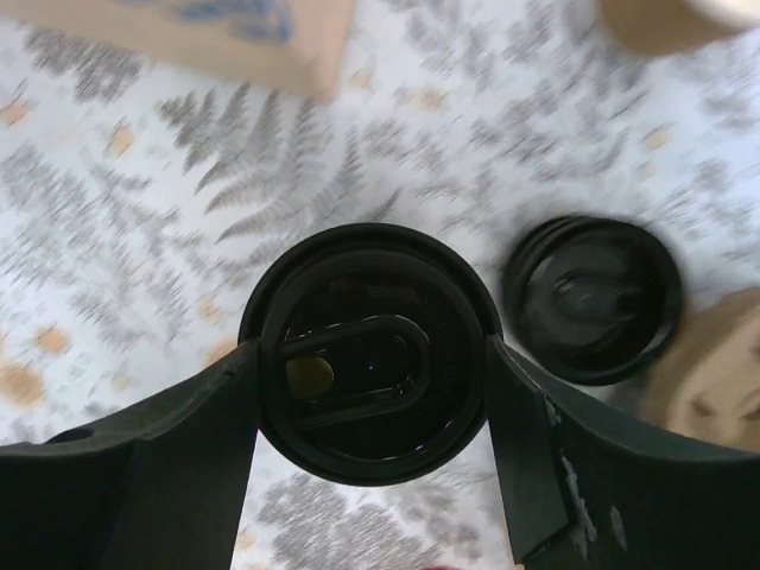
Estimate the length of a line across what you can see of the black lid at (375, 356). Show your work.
Actual span ≈ 8.5 cm
Edge pixels: (345, 227), (405, 480)
Apparent span = sqrt((405 - 345)^2 + (480 - 227)^2) = 260 px
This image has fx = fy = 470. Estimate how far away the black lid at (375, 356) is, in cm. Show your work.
Depth = focal length * actual span / apparent span = 470 * 8.5 / 260 = 15.4 cm
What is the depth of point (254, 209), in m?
0.273
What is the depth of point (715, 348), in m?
0.223
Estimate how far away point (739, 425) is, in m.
0.271
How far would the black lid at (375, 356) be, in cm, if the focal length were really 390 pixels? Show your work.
Depth = focal length * actual span / apparent span = 390 * 8.5 / 260 = 12.8 cm
